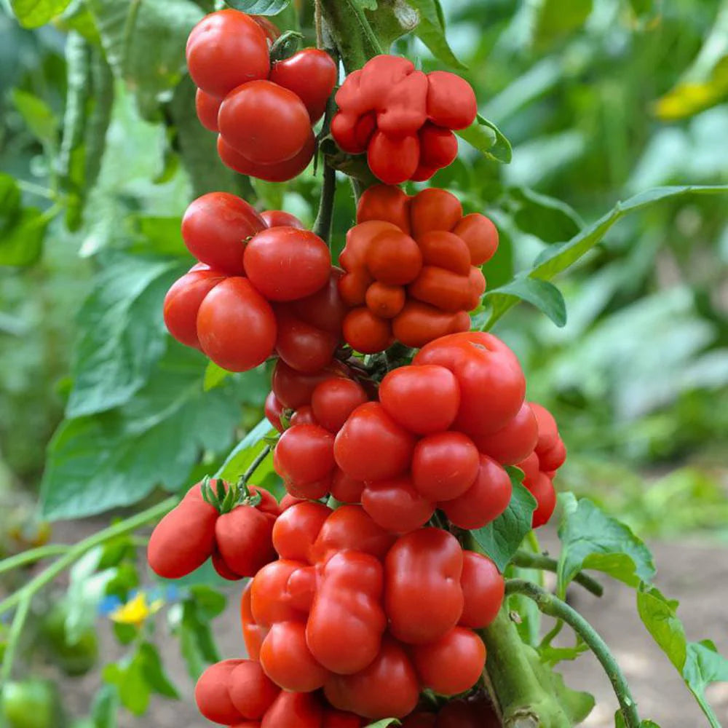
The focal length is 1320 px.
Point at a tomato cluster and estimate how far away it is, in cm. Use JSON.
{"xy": [254, 288], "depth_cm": 40.7}
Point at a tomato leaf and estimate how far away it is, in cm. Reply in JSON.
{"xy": [599, 545], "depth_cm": 50.6}
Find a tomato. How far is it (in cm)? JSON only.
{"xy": [348, 614], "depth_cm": 39.1}
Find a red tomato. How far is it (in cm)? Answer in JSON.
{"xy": [424, 584], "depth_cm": 39.5}
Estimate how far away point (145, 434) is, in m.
0.750
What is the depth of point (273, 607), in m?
0.408
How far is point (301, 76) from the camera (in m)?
0.421
